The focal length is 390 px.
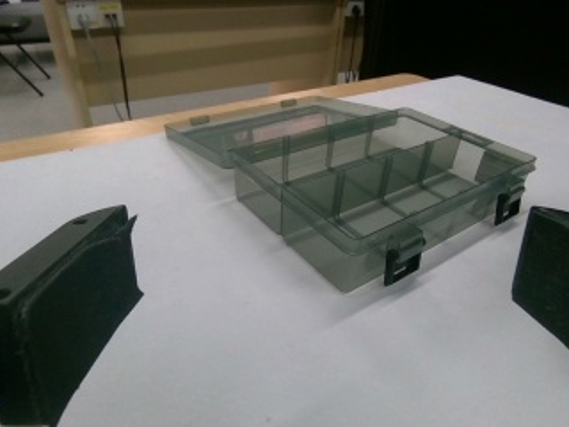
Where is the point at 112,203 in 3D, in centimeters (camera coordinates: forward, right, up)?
(29.6, -13.2, 0.8)

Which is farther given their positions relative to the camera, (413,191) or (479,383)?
(413,191)

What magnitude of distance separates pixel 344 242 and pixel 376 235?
0.060 feet

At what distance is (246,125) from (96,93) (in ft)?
4.348

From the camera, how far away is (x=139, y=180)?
327mm

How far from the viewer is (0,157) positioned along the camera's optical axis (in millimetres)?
383

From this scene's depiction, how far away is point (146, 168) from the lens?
345mm

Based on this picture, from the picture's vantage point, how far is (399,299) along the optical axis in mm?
225

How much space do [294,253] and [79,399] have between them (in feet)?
0.465

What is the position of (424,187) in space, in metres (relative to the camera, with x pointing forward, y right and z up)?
(0.330, 0.119, 0.022)

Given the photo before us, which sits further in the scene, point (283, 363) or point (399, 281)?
point (399, 281)

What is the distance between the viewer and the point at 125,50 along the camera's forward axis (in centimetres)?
144.7

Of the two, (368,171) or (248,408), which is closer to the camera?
(248,408)

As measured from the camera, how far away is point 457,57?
1028mm

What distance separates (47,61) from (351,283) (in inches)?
145.84

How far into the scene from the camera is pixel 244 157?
0.294 m

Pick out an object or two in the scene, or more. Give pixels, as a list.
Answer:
- clear grey compartment box (386, 191)

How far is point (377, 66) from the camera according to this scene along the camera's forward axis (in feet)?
4.478
